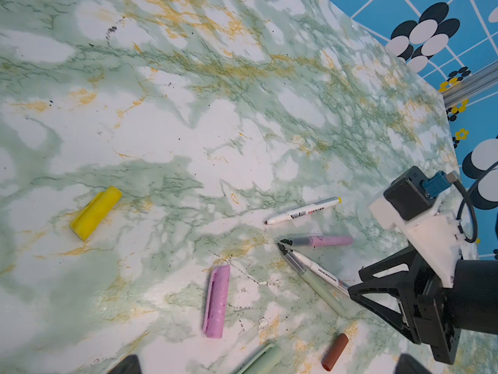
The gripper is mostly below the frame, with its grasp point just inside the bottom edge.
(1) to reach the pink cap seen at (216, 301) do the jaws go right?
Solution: No
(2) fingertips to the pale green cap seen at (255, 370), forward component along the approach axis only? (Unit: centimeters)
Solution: Something like 8.8 cm.
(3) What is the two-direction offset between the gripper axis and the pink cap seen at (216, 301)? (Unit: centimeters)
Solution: Move 4.0 cm to the left and 7.2 cm down.
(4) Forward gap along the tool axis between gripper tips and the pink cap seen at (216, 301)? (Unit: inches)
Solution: 4.3 in along the approach axis.
